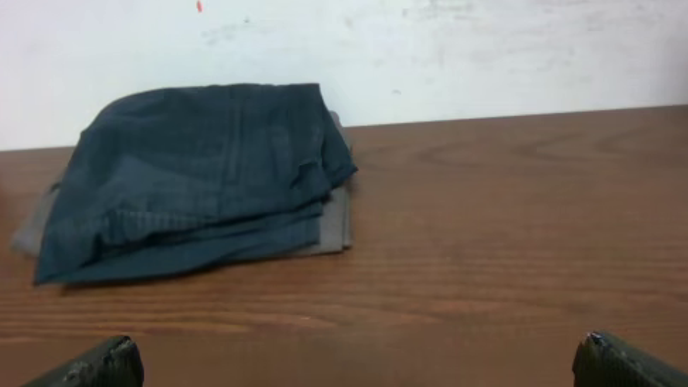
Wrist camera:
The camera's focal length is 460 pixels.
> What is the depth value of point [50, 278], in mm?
It's about 362 millimeters away.
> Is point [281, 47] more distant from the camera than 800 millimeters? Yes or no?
No
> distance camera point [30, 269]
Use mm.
That's 412 millimeters.
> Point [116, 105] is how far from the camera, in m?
0.520 meters, roughly.
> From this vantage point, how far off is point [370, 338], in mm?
Around 311 millimeters.
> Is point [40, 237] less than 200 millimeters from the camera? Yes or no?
No
